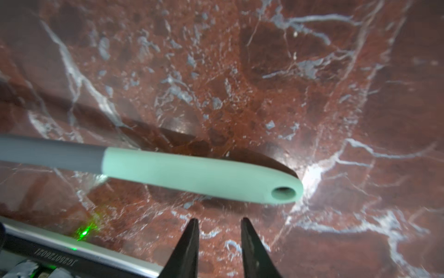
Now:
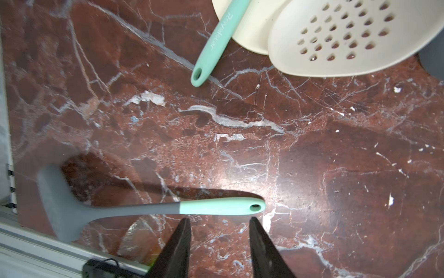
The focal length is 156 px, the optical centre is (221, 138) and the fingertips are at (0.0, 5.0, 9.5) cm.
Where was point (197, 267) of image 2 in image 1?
[157, 245]
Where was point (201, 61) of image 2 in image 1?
out of view
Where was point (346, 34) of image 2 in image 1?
out of view
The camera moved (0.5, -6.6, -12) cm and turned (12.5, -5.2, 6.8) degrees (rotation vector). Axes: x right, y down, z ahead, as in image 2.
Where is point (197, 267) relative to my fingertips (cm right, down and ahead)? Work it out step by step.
Same point in image 1: (157, 245)
Lens distortion: small, but non-square pixels can throw off triangulation
Estimated depth ≈ 22.5 cm
Right of the camera ≈ -3.4 cm
Down from the camera ≈ 17.4 cm
Offset = (right, down, depth) - fingertips = (-3.4, 17.4, 22.5) - (0.0, 5.0, 9.5) = (-3.4, 12.4, 13.0) cm
Would closing now pinch that exact spot? no
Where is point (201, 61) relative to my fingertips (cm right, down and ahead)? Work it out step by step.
Same point in image 1: out of view, so can't triangulate
Estimated depth ≈ 16.3 cm
Right of the camera ≈ -2.0 cm
Down from the camera ≈ -7.5 cm
Offset = (right, down, depth) - fingertips = (-2.0, -7.5, 16.3) - (0.0, 5.0, 9.5) = (-2.0, -12.5, 6.8) cm
Would closing now pinch that exact spot? no
